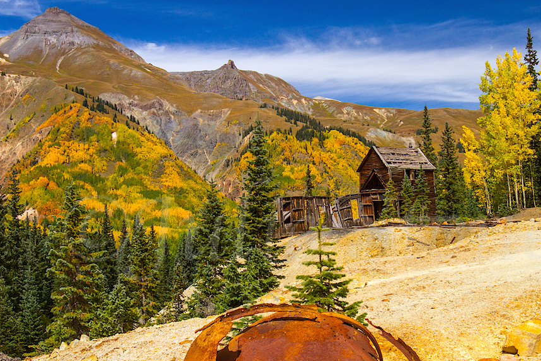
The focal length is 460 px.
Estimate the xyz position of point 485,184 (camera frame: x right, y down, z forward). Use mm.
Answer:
(17408, 353, 36358)

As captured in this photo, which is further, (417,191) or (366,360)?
(417,191)

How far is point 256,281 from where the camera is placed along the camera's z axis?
15.4m

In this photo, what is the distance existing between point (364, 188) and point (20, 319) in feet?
102

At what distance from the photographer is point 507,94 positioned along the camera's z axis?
32.0 metres

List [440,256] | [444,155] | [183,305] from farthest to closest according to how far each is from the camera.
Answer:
1. [444,155]
2. [183,305]
3. [440,256]

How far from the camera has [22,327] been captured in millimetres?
35428

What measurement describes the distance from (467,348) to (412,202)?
33614 millimetres

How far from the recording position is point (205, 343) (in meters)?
5.22

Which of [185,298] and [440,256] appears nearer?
[440,256]

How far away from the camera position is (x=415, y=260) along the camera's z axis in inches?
658

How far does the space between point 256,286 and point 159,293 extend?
37.2 metres

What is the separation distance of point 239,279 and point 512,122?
24320 mm

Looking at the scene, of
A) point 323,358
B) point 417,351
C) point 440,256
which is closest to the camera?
point 323,358

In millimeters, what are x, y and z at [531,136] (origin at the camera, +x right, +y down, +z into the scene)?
(18176, -3022, 31402)

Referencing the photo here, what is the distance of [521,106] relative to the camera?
3142cm

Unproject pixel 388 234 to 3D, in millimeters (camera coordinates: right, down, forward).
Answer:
(6101, 2792, 23382)

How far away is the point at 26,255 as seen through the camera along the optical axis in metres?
52.7

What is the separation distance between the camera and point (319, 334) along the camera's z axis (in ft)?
15.8

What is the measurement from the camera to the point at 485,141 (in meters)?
34.1

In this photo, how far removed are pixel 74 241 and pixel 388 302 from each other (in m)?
19.1

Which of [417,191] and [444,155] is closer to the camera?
[417,191]

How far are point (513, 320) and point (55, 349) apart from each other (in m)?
9.87
